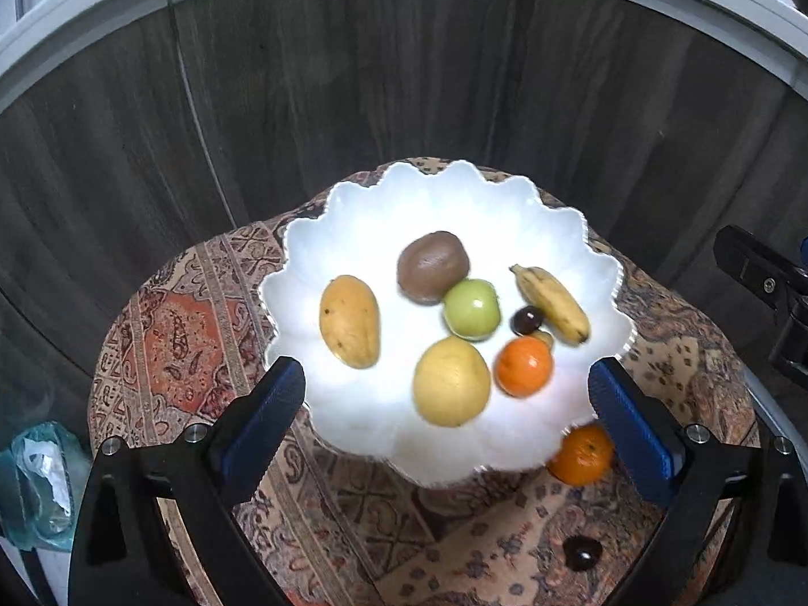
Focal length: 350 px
**How wide must the gripper open to fit around the mango? A rough figure will do.**
about 48mm

**Tell me how far into the scene the white scalloped bowl sits, measured from the camera. A rough figure will do.**
about 320mm

**For this image, determine the depth of the mango. A rough figure will do.**
about 251mm

**What is the depth value of the patterned cloth? A rough figure will do.**
about 258mm

